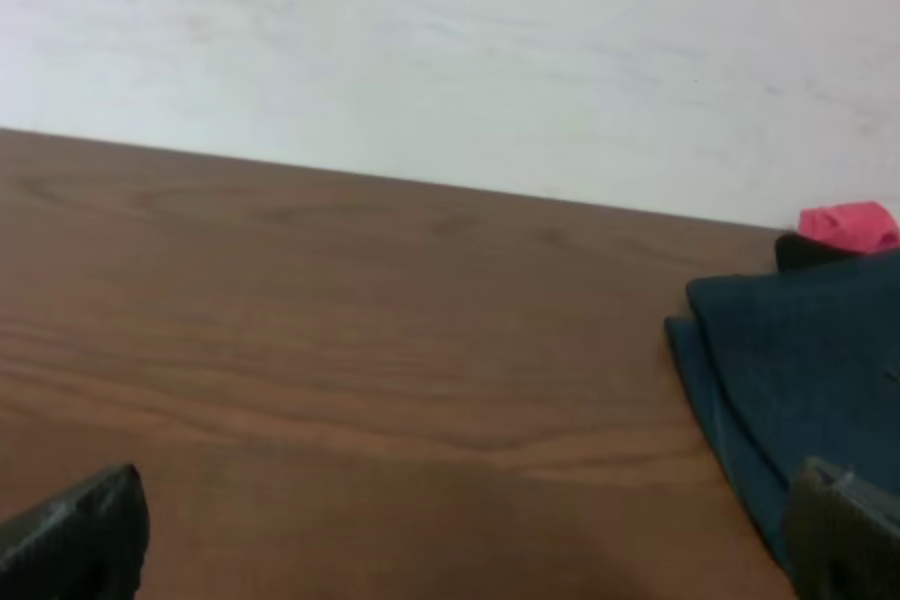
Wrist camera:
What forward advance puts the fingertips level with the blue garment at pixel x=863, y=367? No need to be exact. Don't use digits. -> twenty-five centimetres
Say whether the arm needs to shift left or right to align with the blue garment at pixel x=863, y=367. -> right
